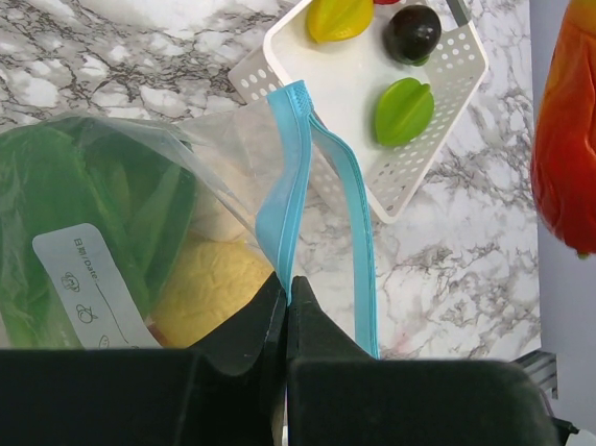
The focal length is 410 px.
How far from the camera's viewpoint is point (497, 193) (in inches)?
27.26

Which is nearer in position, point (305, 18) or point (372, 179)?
point (305, 18)

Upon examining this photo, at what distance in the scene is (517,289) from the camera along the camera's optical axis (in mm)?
728

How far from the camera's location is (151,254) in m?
0.226

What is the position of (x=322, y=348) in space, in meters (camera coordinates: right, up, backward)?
(0.005, -0.025, -0.080)

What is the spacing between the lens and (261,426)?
2.62 inches

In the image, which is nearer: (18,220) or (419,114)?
(18,220)

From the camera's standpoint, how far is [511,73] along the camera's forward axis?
2.419 ft

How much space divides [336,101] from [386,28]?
0.429 feet

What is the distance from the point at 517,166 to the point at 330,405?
2.695 feet

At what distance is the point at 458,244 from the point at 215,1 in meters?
0.464

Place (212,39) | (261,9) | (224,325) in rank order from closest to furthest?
1. (224,325)
2. (212,39)
3. (261,9)

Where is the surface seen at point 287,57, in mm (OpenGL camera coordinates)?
(-11, 173, -431)

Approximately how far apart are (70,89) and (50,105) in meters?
0.020

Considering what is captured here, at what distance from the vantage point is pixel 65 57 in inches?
12.22

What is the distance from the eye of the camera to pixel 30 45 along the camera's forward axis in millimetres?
298

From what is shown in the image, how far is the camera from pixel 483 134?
2.202 ft

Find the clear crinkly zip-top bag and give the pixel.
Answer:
[104,188]
